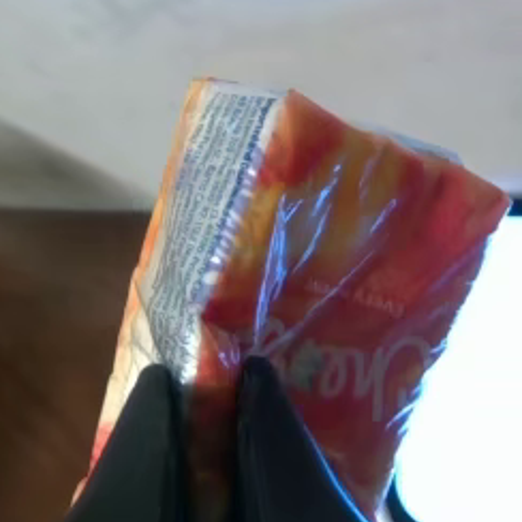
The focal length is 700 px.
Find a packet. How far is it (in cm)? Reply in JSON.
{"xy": [321, 225], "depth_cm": 9.5}
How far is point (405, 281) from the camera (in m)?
0.102
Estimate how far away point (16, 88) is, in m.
0.421
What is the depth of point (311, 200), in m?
0.094
